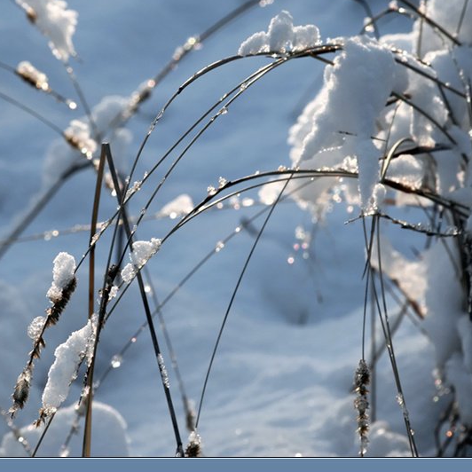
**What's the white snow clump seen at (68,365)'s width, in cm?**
1.2

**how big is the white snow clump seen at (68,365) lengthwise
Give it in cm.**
4.1

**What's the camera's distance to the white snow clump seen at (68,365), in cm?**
36.9

